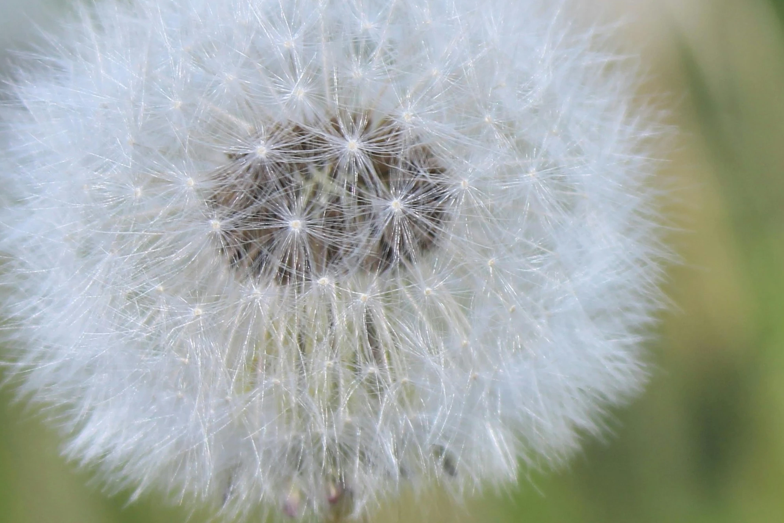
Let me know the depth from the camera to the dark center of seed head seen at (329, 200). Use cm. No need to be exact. 5
